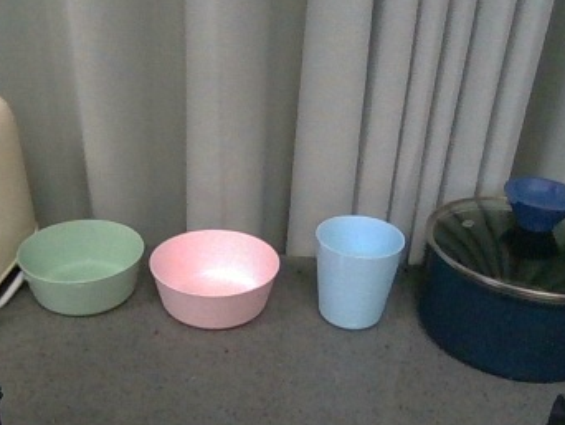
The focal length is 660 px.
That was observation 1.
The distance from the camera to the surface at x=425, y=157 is 63.8 centimeters.
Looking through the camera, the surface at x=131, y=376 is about 50.5 centimeters away.
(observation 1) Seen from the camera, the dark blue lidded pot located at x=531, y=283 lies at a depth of 50.3 centimeters.
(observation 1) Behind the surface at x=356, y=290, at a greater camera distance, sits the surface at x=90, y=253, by 8.6 centimeters.
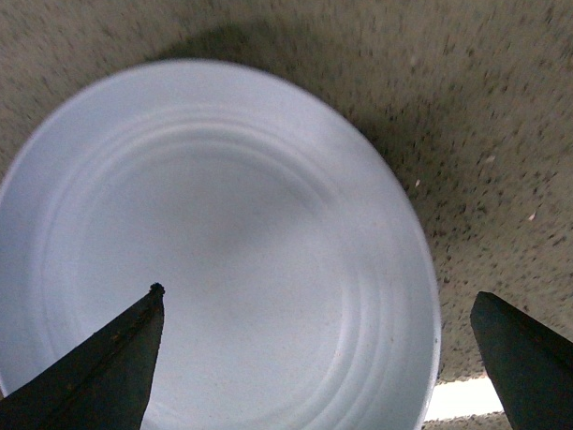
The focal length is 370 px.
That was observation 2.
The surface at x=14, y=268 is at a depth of 18.9 centimeters.
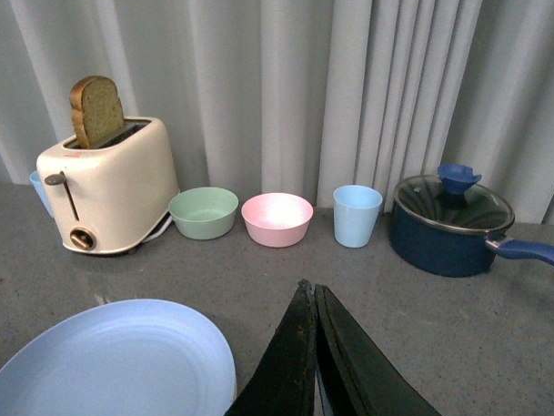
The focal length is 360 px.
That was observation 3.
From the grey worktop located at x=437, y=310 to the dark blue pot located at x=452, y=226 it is 11.2 centimeters.
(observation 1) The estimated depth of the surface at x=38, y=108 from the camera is 66.3 centimeters.
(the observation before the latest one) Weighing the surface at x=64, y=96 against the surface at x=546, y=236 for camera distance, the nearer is the surface at x=546, y=236.
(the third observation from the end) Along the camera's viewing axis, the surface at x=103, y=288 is 56.2 centimeters out.
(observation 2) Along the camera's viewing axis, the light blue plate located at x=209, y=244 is 17.9 centimeters out.
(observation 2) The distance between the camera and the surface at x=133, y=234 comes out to 18.8 centimeters.
